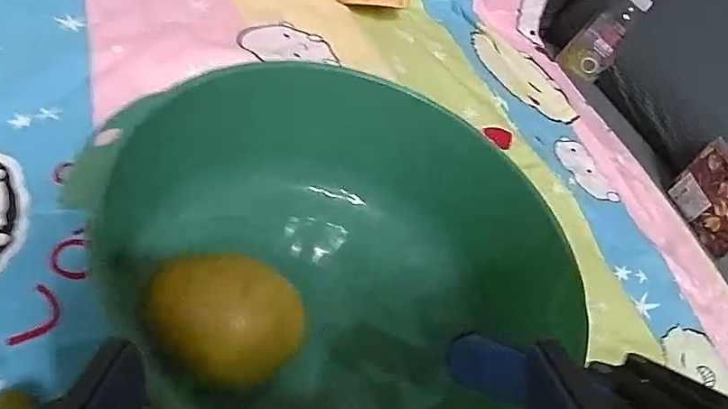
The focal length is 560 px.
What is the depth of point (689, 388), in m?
0.149
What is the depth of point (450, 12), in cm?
63.2
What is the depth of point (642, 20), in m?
0.672
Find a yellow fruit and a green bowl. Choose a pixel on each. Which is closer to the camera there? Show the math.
Yellow fruit: at (226, 322), depth ≈ 19.0 cm
Green bowl: at (519, 241), depth ≈ 26.9 cm
Comparison: 19.0 < 26.9
Closer: yellow fruit
